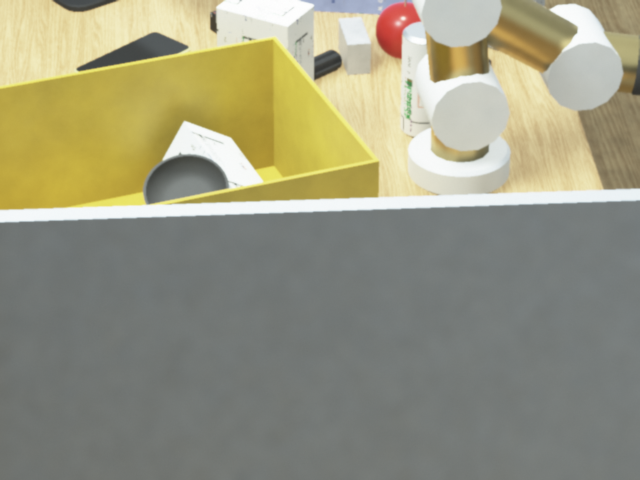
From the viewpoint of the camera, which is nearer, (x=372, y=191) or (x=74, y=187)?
(x=372, y=191)

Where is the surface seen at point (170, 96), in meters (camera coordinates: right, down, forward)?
(-0.168, -0.161, 2.690)

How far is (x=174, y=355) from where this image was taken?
2280 millimetres

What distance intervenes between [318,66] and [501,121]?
0.34m

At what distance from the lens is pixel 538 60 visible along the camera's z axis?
273.3cm

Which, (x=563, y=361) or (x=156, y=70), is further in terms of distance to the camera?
(x=156, y=70)

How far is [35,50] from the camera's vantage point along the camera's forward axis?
304.2 centimetres

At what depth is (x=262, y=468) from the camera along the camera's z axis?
7.741 feet

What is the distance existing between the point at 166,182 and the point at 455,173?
34.7 cm

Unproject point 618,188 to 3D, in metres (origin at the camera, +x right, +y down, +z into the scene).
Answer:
(0.572, -0.099, 4.583)

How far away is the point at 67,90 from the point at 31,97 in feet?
0.14

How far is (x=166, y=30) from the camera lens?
3.09 metres

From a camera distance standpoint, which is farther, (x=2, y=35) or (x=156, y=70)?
(x=2, y=35)

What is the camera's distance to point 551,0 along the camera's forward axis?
5.26 meters

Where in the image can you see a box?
[354, 46]

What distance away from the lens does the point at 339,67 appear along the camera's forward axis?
299.3 cm

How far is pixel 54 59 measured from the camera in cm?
302.1

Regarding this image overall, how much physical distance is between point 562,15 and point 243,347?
0.72 m
